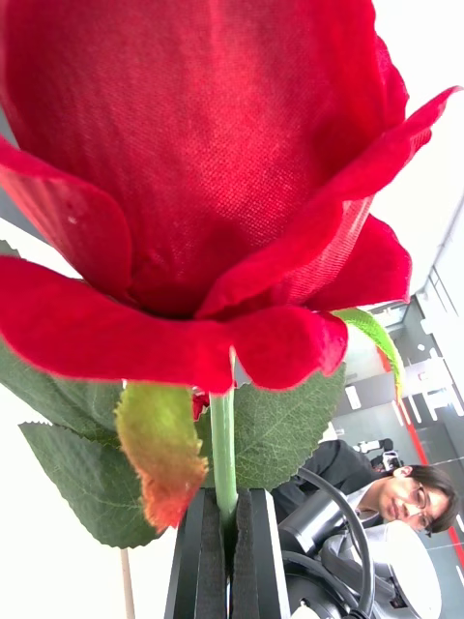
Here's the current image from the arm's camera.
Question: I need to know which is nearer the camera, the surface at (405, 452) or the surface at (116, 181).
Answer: the surface at (116, 181)

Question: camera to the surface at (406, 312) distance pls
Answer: 4.85 m

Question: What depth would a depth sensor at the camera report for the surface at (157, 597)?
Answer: 0.49 m

